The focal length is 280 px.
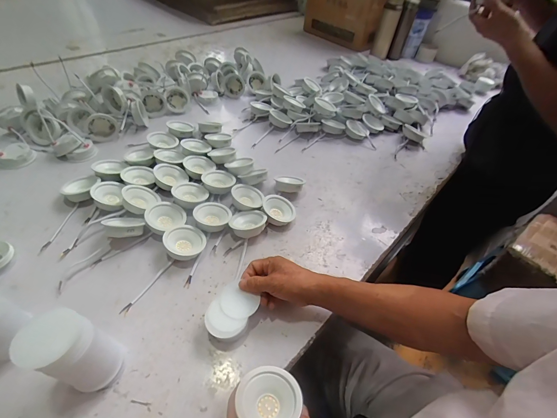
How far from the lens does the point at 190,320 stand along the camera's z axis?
0.43 m

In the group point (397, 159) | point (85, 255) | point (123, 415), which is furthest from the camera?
point (397, 159)

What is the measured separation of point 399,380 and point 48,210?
72.2 centimetres

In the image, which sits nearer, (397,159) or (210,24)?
(397,159)

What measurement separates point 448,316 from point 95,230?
1.910ft

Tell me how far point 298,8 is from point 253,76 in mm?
1194

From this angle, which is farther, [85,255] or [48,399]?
[85,255]

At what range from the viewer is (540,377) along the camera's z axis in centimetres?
23.6

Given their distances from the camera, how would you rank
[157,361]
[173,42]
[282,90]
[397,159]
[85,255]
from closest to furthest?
1. [157,361]
2. [85,255]
3. [397,159]
4. [282,90]
5. [173,42]

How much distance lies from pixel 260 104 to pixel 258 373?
72.5 centimetres

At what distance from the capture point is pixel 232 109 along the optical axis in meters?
0.90

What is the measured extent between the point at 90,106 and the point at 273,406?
31.65 inches

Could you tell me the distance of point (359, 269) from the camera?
513mm

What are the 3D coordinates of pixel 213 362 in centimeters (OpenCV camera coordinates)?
(-9.1, 21.4, 39.1)

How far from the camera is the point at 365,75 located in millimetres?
1062

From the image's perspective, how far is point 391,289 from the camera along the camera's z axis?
0.40m

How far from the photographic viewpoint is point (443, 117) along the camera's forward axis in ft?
3.07

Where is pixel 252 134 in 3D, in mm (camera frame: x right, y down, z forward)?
(-73, -211, 789)

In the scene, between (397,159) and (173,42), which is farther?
(173,42)

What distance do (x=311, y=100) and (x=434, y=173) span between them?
405mm

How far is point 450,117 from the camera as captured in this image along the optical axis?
3.115 feet

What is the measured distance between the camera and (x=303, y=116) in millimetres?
820

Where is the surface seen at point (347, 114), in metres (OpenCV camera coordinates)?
(0.202, -0.273, 0.808)
